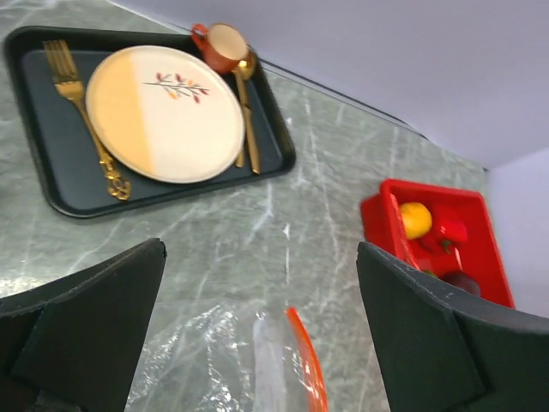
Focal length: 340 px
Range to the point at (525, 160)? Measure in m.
Around 0.829 m.
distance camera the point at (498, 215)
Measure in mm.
Around 860 mm.
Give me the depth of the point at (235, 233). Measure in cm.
Around 46.5 cm.
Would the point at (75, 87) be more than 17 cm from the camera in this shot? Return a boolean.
True
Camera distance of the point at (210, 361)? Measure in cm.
Around 39.8 cm.
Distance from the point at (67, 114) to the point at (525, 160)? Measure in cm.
Around 97.7 cm.
